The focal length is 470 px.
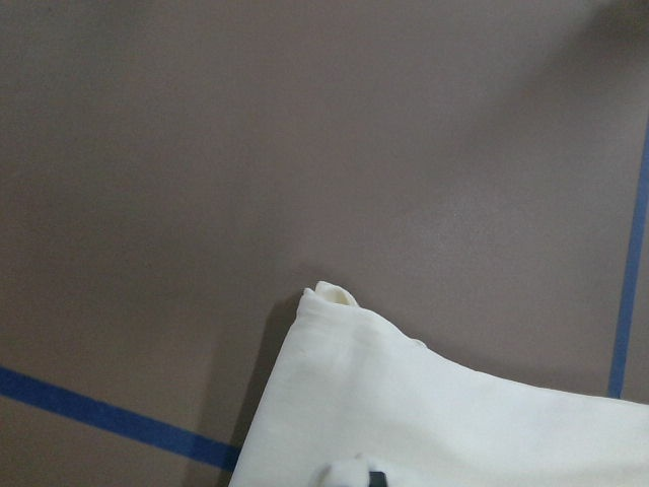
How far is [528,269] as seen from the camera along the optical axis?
10.67 inches

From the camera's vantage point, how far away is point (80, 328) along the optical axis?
0.20m

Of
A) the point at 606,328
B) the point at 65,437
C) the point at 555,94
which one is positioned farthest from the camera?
the point at 555,94

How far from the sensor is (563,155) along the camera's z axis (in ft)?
0.97

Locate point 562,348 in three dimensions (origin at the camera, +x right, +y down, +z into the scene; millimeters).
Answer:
(134, 58, 265)

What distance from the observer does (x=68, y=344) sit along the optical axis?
20.1cm

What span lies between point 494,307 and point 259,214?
13.7 centimetres

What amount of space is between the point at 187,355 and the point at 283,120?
12.8cm

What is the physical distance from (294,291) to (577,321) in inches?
6.59

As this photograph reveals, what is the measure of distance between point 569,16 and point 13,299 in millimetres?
371

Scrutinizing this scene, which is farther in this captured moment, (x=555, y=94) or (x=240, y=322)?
(x=555, y=94)

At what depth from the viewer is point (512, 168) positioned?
28.3 centimetres

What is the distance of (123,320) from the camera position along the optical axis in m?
0.21

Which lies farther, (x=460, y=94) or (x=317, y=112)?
(x=460, y=94)

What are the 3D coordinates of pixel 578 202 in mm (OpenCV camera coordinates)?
(157, -27, 292)

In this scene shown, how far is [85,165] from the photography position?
8.58 inches

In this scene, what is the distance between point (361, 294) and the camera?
0.24 m

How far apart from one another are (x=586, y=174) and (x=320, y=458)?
235 mm

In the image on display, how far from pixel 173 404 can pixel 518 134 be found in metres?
0.24

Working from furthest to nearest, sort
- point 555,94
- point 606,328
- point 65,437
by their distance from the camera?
point 555,94
point 606,328
point 65,437

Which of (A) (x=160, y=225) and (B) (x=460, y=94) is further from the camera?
(B) (x=460, y=94)

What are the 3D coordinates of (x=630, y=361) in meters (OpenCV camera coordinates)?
(0.180, 0.068, 0.277)

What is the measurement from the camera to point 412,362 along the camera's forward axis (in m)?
0.23
